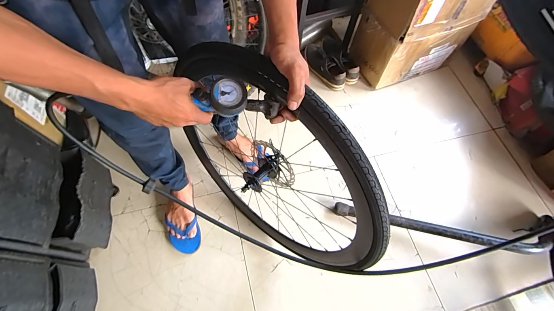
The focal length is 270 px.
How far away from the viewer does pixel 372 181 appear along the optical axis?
443 mm

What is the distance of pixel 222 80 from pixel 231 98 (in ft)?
0.116

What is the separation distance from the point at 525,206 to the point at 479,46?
739 millimetres

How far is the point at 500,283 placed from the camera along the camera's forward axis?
91.6 centimetres

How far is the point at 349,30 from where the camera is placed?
1.269m

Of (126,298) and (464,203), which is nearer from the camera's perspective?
(126,298)

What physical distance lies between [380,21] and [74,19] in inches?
41.25

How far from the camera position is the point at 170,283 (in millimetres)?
892

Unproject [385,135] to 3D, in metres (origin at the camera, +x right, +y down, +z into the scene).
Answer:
(0.473, -0.089, 1.189)

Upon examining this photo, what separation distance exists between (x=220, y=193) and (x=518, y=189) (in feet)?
3.862

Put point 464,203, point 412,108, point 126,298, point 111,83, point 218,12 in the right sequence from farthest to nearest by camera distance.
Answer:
point 412,108 → point 464,203 → point 126,298 → point 218,12 → point 111,83

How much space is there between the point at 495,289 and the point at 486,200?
323 millimetres

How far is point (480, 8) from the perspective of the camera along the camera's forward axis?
1043 mm

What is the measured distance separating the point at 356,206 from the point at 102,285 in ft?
2.808

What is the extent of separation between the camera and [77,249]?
87.8 cm

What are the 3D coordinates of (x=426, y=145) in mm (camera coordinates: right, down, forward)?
(641, -44, 1175)

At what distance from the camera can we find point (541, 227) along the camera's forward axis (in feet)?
3.169

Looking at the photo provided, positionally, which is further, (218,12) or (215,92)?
(218,12)

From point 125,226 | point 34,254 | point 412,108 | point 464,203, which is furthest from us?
point 412,108

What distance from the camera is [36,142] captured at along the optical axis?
0.757 m

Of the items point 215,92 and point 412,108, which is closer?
point 215,92

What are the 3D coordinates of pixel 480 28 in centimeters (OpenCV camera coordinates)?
(92.8, -57.9, 124.3)

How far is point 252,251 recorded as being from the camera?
3.109 ft
